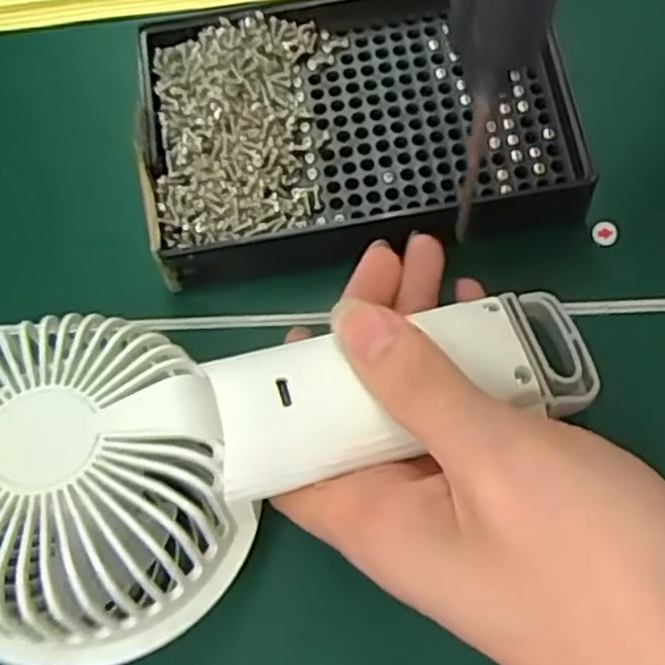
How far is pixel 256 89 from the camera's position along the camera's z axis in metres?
0.264

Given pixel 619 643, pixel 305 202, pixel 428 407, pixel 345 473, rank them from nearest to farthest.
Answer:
pixel 619 643 < pixel 428 407 < pixel 345 473 < pixel 305 202

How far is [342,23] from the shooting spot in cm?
27.9

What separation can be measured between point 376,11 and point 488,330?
0.450ft

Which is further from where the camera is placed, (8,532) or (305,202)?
(305,202)

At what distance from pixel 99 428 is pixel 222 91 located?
0.129 meters

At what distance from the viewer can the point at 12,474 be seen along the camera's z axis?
0.177 metres

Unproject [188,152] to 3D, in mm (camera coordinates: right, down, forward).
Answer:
(-46, -58, 257)

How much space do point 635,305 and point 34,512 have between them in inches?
7.37

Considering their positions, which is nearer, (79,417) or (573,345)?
(79,417)

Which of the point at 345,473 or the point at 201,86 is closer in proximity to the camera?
the point at 345,473

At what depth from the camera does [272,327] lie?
0.253 m

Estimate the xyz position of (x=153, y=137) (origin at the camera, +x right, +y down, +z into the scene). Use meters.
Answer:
(-0.058, -0.063, 0.260)

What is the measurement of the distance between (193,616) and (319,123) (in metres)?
0.163

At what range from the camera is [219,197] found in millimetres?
251

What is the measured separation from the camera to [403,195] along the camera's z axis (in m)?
0.251

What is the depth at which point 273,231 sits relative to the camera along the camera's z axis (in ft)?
0.810

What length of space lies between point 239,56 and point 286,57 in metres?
0.016

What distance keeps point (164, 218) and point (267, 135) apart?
43 millimetres

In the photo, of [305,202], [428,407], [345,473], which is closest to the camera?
[428,407]

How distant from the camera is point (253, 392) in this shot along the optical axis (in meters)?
0.196

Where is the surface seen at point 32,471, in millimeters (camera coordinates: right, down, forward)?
(-69, 32, 177)

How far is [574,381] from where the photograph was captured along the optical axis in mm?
206
